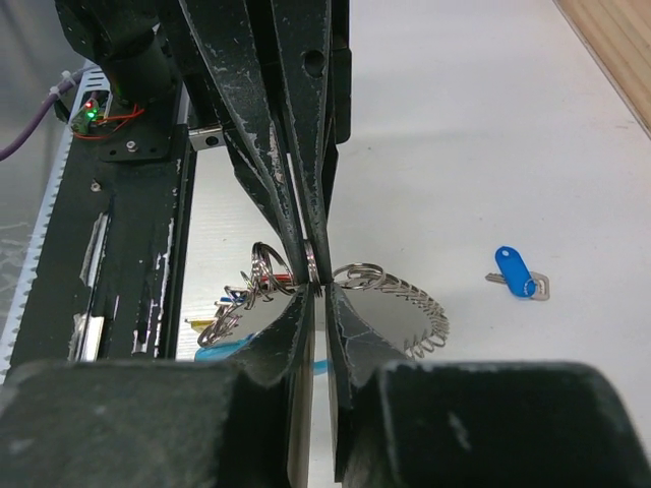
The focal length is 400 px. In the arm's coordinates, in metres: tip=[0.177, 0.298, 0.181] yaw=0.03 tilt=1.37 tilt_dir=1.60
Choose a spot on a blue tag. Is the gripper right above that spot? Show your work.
Blue tag: pixel (512, 264)
Spot straight below the gripper: (320, 372)
Error right in the picture ≈ 0.164 m
Error up in the picture ≈ 0.087 m
Picture right, in the arm's axes = (cos(yaw), sin(yaw)) = (cos(0.03), sin(0.03)) = (1.000, 0.030)
Picture up, in the arm's axes = (-sin(yaw), cos(yaw)) = (-0.030, 1.000)
Move = error right * picture right + error up * picture up = 0.164 * (1.000, 0.030) + 0.087 * (-0.030, 1.000) = (0.161, 0.092) m
Target = tip + move = (0.177, 0.298) + (0.161, 0.092) = (0.338, 0.390) m
Length of the move = sqrt(0.161^2 + 0.092^2) = 0.185 m
Lined up (within 0.02 m)? 0.185 >= 0.02, so no
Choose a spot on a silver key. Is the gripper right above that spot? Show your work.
Silver key: pixel (541, 280)
Spot straight below the gripper: (320, 372)
Error right in the picture ≈ 0.188 m
Error up in the picture ≈ 0.074 m
Picture right, in the arm's axes = (cos(yaw), sin(yaw)) = (cos(0.03), sin(0.03)) = (1.000, 0.030)
Picture up, in the arm's axes = (-sin(yaw), cos(yaw)) = (-0.030, 1.000)
Move = error right * picture right + error up * picture up = 0.188 * (1.000, 0.030) + 0.074 * (-0.030, 1.000) = (0.186, 0.080) m
Target = tip + move = (0.177, 0.298) + (0.186, 0.080) = (0.363, 0.378) m
Length of the move = sqrt(0.186^2 + 0.080^2) = 0.202 m
Lined up (within 0.02 m)? 0.202 >= 0.02, so no
